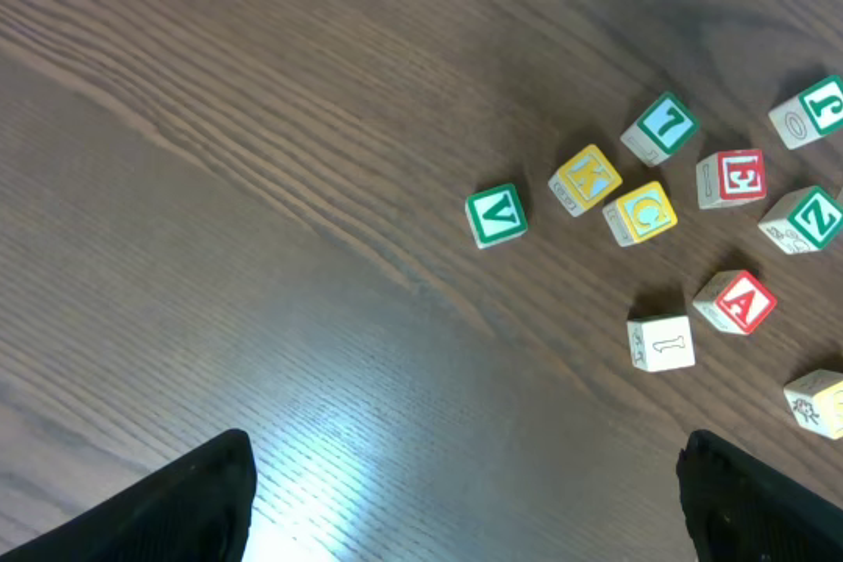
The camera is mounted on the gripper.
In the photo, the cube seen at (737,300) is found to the right of the gripper.
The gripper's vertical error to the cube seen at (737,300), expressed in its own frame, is 7.3 centimetres down.
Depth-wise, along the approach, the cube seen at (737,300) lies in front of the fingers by 20.0 centimetres.
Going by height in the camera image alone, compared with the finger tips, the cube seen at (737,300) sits higher.
